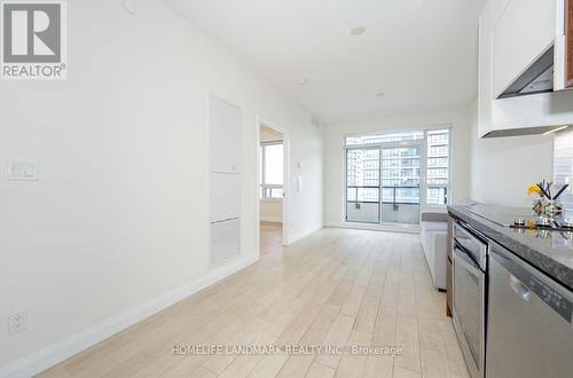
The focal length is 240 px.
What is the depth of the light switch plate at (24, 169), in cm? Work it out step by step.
Edge pixels: (7, 170), (37, 171)
True size ≈ 17.2 cm
Size in pixels = sqrt((37 - 7)^2 + (171 - 170)^2) = 30 px
Depth = focal length * true size / size in pixels = 240 * 17.2 / 30 = 137.6 cm
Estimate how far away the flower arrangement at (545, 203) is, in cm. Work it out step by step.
Edge pixels: (527, 188), (568, 188)
True size ≈ 23.2 cm
Size in pixels = 568 - 527 = 41 px
Depth = focal length * true size / size in pixels = 240 * 23.2 / 41 = 135.8 cm
